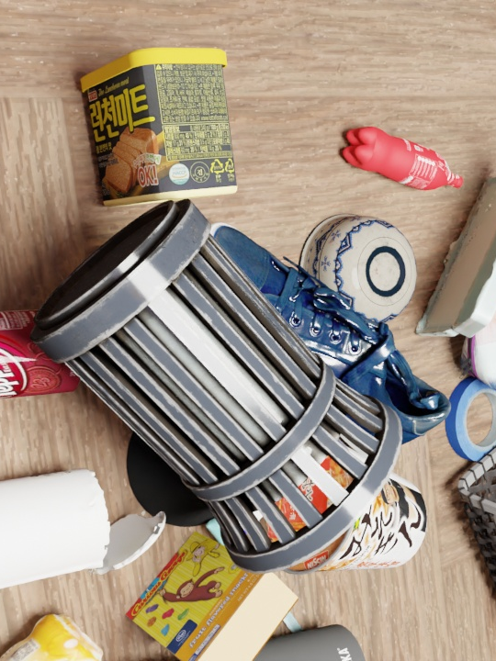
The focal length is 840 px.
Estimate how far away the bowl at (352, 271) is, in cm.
79.9
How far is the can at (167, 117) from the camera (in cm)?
63.9
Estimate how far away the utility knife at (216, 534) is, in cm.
76.3
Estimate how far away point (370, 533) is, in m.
0.71
